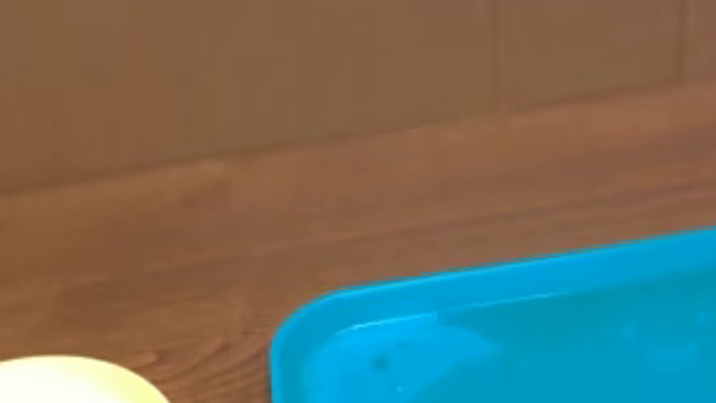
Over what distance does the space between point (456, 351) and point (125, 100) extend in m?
0.363

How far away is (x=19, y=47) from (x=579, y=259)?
0.439 m

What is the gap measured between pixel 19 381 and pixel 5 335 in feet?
0.320

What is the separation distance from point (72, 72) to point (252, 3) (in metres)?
0.153

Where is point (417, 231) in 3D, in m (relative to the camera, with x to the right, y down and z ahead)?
(0.036, 0.019, 0.473)

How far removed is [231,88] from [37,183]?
186mm

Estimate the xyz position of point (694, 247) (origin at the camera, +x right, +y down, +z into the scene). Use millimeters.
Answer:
(172, 25, 407)

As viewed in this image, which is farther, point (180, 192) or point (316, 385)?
point (180, 192)

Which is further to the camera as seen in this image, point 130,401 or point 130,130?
point 130,130

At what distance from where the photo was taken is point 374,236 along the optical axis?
474 millimetres

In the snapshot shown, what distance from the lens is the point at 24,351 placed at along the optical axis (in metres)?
0.406

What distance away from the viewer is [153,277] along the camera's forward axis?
46.2cm

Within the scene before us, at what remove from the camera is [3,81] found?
22.67 inches

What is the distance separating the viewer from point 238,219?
515mm

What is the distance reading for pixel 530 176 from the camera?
0.521 meters

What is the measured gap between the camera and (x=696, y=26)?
2.046ft

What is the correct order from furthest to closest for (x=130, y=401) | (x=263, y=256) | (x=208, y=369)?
(x=263, y=256) → (x=208, y=369) → (x=130, y=401)

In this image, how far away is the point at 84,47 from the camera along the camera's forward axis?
57.2 cm

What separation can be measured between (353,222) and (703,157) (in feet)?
0.758

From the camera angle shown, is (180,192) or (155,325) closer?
(155,325)

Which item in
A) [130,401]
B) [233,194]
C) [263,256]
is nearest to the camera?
[130,401]

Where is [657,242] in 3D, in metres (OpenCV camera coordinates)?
(0.154, 0.022, 0.406)

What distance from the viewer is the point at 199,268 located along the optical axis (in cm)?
46.4
